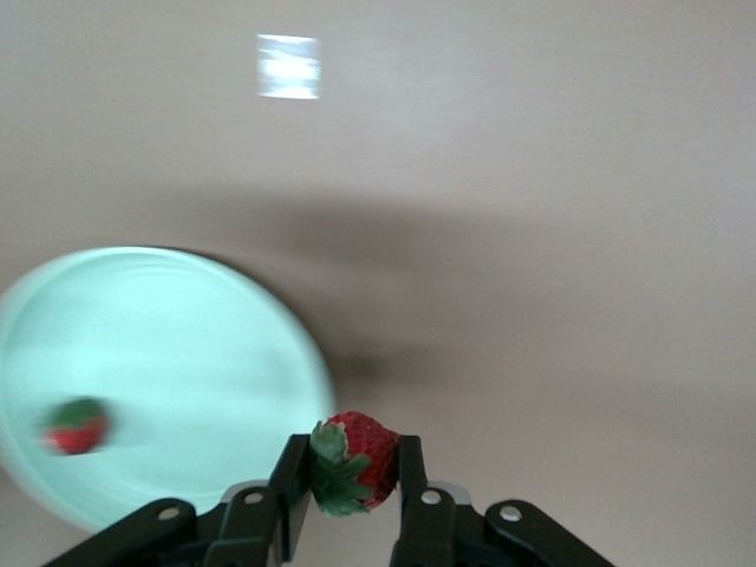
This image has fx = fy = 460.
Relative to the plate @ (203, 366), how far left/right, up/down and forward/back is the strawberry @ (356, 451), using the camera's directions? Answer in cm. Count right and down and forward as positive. [+10, +0, -14]
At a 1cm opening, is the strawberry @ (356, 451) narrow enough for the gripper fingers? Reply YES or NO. NO
